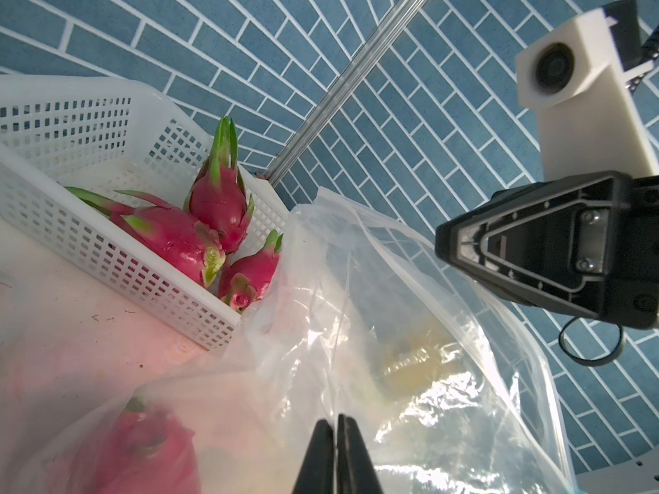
<question>how far is the white basket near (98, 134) off the gripper centerline, left or right in m? Use a full sentence.</question>
<answer>Seen from the wrist camera, the white basket is offset from the fingertips by 0.291 m to the left.</answer>
<question>Are my fingertips within 0.62 m of the dragon fruit near (246, 276)? Answer yes or no.</question>
<answer>Yes</answer>
<question>What's the remaining forward stroke to the white basket in m? Use a full sentence.</question>
<answer>Along where the gripper points, the separation between its tips and the white basket is 0.309 m.</answer>
